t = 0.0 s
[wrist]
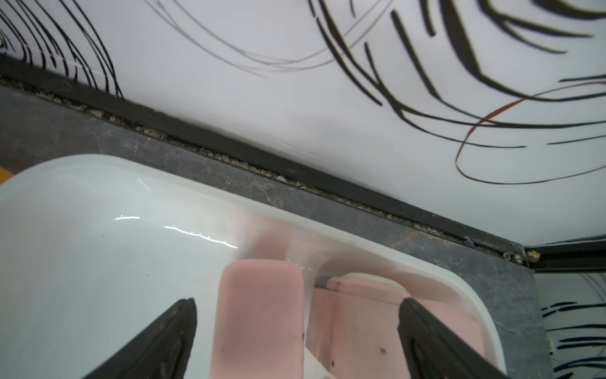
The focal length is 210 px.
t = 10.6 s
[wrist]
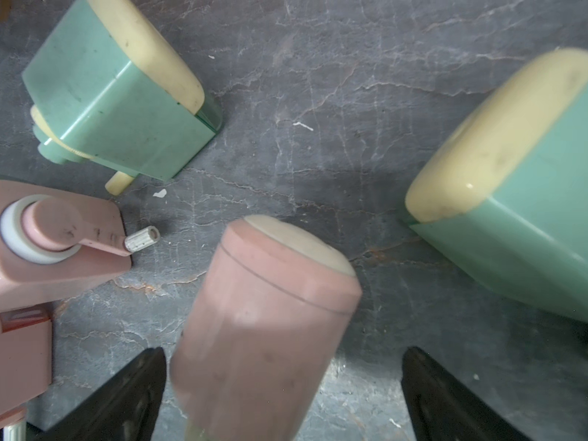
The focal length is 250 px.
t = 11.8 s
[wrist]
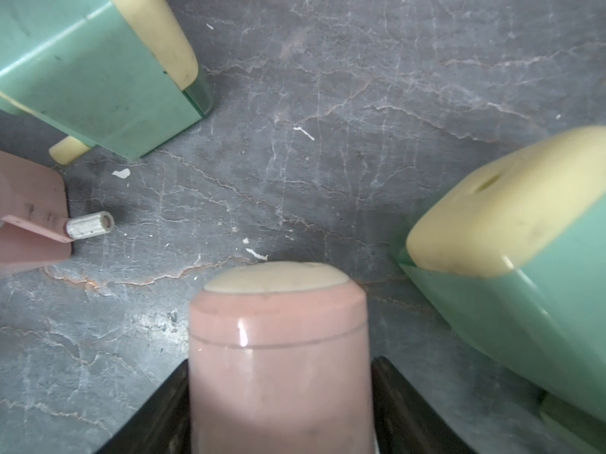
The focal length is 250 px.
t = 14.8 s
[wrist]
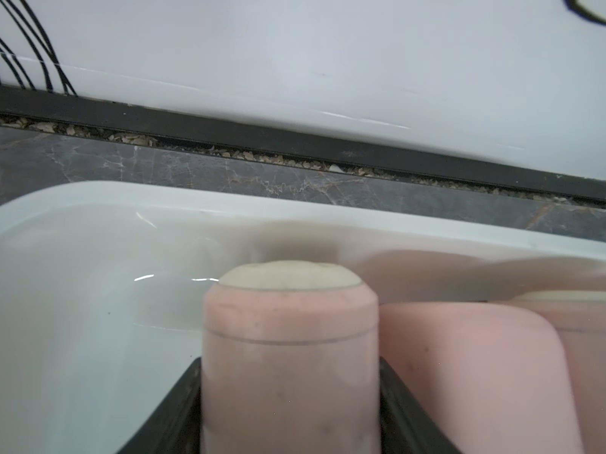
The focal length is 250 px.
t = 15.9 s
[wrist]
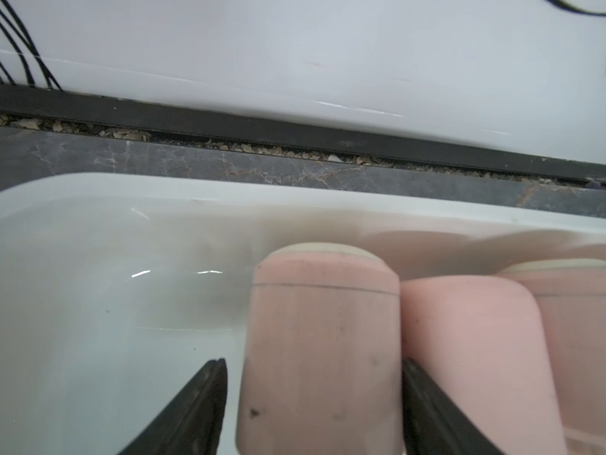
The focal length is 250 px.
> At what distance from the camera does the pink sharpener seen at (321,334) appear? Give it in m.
0.073
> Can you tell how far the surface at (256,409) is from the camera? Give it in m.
0.073
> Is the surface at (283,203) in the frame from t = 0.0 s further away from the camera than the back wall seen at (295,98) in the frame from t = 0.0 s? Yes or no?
yes
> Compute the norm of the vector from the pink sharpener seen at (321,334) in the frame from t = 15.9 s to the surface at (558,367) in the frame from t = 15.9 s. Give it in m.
0.098
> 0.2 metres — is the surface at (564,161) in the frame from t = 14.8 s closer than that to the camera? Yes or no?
no
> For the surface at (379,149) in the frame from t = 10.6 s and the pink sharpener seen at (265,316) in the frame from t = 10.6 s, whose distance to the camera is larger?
surface at (379,149) in the frame from t = 10.6 s
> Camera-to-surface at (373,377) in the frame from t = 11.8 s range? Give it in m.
0.091
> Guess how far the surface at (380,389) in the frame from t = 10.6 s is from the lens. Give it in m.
0.145
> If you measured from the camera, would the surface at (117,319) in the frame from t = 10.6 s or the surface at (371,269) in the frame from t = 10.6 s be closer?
surface at (371,269) in the frame from t = 10.6 s
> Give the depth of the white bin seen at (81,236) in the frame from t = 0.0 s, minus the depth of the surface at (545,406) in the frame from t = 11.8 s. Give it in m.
0.023
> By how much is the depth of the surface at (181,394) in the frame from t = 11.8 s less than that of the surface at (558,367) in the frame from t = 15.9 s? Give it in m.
0.021
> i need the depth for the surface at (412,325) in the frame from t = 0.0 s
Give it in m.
0.085
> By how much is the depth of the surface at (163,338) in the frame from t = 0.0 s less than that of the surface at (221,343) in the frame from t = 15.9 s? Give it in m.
0.068
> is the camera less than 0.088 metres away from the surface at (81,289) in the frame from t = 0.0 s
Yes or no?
no
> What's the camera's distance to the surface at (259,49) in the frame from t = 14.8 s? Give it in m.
0.154
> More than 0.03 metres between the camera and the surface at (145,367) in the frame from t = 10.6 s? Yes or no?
yes
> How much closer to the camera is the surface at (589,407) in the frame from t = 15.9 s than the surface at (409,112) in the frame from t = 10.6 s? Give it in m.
0.066
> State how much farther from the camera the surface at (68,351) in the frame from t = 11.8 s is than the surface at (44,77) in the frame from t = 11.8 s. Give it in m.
0.060
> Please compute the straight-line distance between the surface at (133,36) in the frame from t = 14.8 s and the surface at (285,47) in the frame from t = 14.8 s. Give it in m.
0.092
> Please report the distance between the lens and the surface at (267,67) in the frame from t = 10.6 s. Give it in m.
0.175
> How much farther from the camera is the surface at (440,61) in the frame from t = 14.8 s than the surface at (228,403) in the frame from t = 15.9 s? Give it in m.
0.026
